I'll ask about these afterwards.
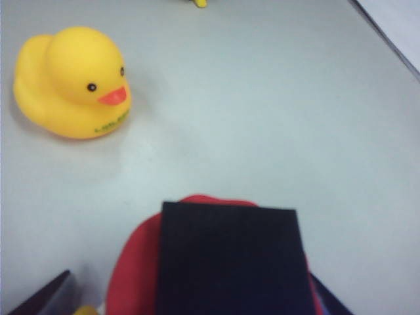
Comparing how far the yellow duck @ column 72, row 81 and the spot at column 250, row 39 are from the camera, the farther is the spot at column 250, row 39.
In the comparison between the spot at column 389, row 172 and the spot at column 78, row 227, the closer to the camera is the spot at column 78, row 227.
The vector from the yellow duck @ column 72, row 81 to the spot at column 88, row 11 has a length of 8.0 centimetres.
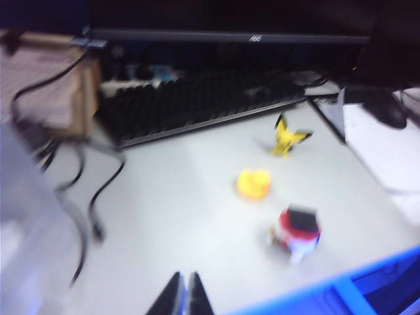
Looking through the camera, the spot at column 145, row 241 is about 36.8 centimetres away.
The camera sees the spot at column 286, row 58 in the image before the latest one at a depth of 18.4 centimetres.
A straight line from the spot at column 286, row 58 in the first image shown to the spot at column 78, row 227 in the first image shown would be 14.8 centimetres long.
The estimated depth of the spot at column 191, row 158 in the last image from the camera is 49.8 centimetres.
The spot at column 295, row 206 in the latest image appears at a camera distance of 44.8 centimetres.
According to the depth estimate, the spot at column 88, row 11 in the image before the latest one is 16.1 centimetres from the camera.
